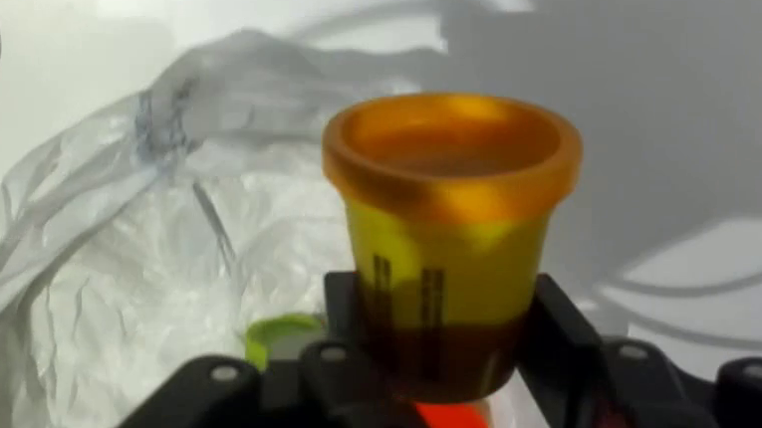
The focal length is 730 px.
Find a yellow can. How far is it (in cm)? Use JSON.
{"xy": [454, 247], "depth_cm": 13.2}
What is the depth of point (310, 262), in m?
0.334
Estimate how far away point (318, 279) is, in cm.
33.7
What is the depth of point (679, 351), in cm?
36.9
